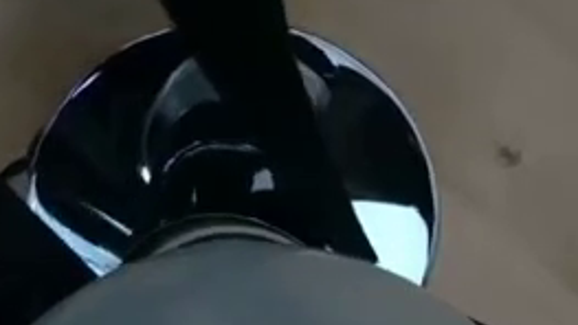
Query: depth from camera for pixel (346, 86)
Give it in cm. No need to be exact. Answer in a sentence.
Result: From where the picture was taken, pixel (346, 86) is about 16 cm away.
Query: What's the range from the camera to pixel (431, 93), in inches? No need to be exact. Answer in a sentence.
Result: Along the camera's viewing axis, pixel (431, 93) is 7 in out.
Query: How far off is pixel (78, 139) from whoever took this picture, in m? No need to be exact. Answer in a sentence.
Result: Pixel (78, 139) has a depth from the camera of 0.16 m.
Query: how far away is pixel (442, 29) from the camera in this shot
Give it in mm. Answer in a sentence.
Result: Measured from the camera, pixel (442, 29) is 173 mm away.
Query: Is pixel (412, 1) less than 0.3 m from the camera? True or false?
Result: True.
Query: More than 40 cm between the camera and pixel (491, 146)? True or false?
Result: False.
